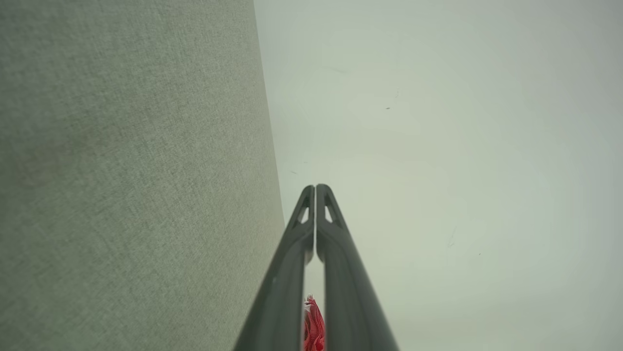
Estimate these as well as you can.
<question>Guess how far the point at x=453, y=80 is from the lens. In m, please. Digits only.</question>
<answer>0.357</answer>
